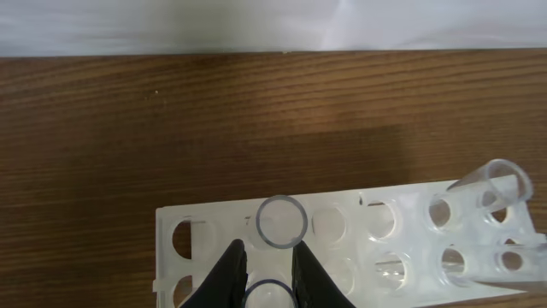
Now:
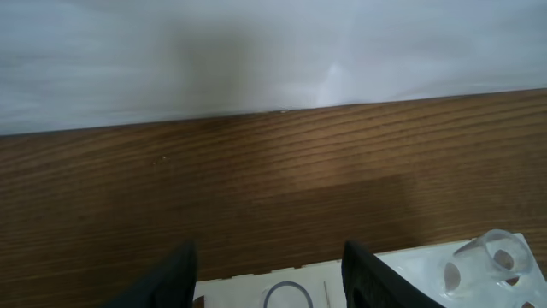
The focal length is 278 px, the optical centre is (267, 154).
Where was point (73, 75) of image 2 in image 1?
out of view
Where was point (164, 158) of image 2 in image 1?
[156, 93]
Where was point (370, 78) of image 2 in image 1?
[380, 19]
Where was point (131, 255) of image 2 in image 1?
[121, 189]
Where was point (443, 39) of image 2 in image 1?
out of view
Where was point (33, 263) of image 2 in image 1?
[16, 192]
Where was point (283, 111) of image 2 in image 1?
[285, 52]
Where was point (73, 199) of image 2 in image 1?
[57, 130]
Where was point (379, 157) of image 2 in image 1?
[380, 106]
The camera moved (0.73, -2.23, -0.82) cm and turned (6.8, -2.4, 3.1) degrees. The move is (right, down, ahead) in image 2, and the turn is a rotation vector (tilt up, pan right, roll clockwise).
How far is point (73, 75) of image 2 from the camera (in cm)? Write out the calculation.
Match in image 1: out of view, so can't triangulate
Depth ≈ 20.2 cm
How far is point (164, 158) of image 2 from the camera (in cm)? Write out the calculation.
Match in image 1: (156, 93)
Lens distortion: small
Corrected for the turn = (156, 93) rotated by (-6.8, 2.4, -3.1) degrees = (169, 133)
Parallax in y = 133 − 158 = -25 px
Pixels from centre = 133 − 154 = -21 px
Depth = (focal length × move down − pixels from centre × move ahead) ÷ parallax = (278 × (-2.23) − (-21) × (-0.82)) ÷ (-25) = (-619.94 − 17.22) ÷ (-25) = -637.16 ÷ (-25) = 25.5 cm
